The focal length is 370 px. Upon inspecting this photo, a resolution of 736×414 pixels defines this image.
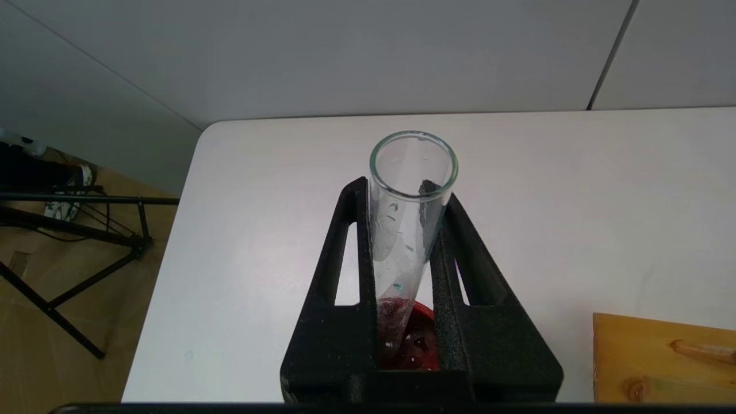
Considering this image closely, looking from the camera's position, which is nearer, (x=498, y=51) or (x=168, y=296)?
(x=498, y=51)

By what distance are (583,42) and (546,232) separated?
0.437ft

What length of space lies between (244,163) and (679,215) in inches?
14.97

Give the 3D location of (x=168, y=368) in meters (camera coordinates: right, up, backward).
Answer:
(-0.185, -0.155, -0.347)

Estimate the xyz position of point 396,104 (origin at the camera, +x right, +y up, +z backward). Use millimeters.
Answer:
(29, 91, -338)

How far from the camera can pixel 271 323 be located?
32.9cm

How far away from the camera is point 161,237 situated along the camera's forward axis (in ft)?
4.725

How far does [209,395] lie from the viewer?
0.326 m

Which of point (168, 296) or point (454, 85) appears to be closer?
point (454, 85)

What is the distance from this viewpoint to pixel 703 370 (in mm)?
220

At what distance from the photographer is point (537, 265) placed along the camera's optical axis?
0.277 metres

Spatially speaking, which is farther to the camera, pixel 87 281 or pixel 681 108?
pixel 87 281

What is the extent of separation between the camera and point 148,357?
35.8 cm

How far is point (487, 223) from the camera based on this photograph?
0.298m

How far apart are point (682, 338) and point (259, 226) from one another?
0.336m

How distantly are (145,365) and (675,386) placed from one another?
423 mm

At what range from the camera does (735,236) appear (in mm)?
245
